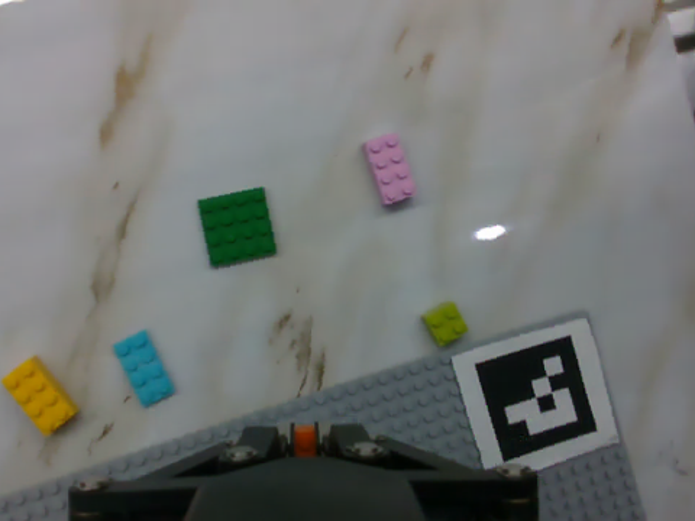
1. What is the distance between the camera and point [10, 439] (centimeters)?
Looks like 29.4 centimeters.
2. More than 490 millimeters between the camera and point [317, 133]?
no
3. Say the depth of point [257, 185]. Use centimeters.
I'd say 31.1 centimeters.
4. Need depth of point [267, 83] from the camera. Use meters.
0.311 meters or so.
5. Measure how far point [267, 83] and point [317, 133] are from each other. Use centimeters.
approx 3.4 centimeters
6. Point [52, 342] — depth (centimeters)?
I'd say 29.7 centimeters.
